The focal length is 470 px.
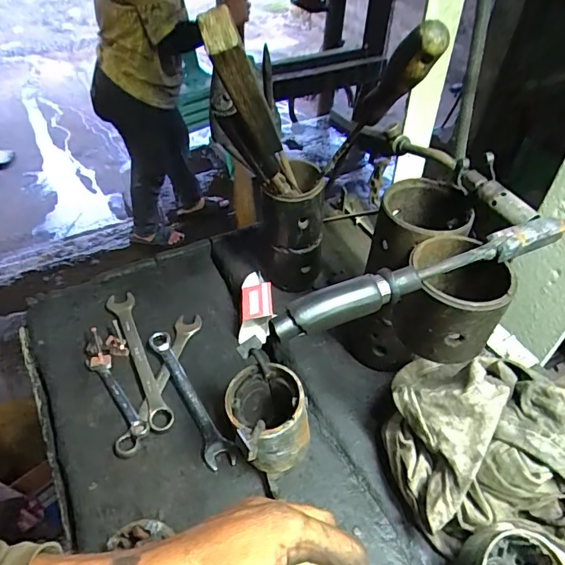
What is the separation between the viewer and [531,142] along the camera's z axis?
6.154ft

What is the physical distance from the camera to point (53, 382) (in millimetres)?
594

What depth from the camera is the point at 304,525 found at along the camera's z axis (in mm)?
246

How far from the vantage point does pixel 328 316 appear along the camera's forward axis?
34.4cm

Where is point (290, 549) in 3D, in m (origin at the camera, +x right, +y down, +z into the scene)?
(0.004, 0.137, 0.238)

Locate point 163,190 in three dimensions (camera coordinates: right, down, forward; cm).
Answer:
(-63.8, -49.5, 249.1)

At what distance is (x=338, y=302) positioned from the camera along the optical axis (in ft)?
1.144

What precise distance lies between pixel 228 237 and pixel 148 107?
1.246m

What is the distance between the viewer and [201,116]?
7.924ft

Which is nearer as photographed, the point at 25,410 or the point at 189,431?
the point at 189,431

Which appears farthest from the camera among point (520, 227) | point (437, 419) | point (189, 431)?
point (189, 431)

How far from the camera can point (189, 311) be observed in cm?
66.7

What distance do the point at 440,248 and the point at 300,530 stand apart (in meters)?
0.279

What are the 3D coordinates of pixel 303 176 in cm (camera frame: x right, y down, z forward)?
(2.7, -13.9, 60.8)

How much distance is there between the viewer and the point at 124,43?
1.568m

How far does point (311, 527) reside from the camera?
248 millimetres

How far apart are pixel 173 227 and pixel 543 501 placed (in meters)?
2.310

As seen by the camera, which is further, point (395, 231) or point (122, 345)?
point (122, 345)

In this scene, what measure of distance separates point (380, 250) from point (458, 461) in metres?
0.212

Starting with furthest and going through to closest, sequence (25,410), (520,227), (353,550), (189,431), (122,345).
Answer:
(25,410) → (122,345) → (189,431) → (520,227) → (353,550)

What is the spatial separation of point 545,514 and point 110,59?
1807 mm

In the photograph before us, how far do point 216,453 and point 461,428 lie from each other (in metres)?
0.263
